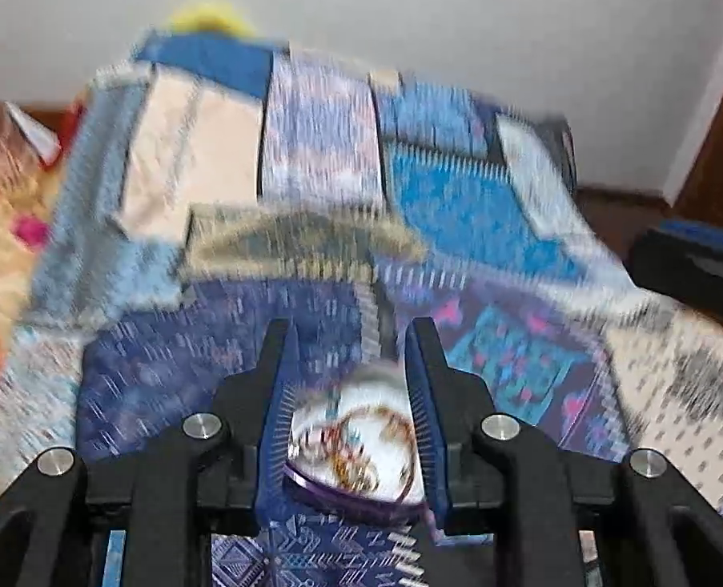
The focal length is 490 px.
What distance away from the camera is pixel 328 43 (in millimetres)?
1329

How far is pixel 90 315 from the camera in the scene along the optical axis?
326mm

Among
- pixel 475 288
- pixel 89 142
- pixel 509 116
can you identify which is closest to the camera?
pixel 475 288

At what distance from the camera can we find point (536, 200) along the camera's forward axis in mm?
733

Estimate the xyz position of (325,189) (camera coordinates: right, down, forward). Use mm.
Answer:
(-45, -130, 605)

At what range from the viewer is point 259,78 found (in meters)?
0.674

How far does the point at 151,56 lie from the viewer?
58.6 centimetres

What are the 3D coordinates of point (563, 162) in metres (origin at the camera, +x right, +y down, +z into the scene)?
(0.694, -0.429, 1.539)

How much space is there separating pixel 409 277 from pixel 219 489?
0.337 meters

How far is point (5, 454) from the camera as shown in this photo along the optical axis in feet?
0.860

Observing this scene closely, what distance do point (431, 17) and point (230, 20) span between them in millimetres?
610

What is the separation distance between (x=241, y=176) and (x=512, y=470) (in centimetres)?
55.7

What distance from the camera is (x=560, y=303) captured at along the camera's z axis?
1.521 ft

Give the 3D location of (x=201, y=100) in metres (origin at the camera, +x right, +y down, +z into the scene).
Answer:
(-0.215, -0.252, 0.595)

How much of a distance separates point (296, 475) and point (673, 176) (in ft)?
7.810

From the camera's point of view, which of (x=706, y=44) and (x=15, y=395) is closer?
(x=15, y=395)

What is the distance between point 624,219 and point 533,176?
55.89 inches

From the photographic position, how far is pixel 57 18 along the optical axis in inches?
42.14

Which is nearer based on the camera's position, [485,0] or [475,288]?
[475,288]

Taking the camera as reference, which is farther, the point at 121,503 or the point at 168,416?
the point at 168,416

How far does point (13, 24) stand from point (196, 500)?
1.617 meters

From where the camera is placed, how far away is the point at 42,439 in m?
0.260

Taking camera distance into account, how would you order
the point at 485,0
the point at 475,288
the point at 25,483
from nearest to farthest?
the point at 25,483
the point at 475,288
the point at 485,0
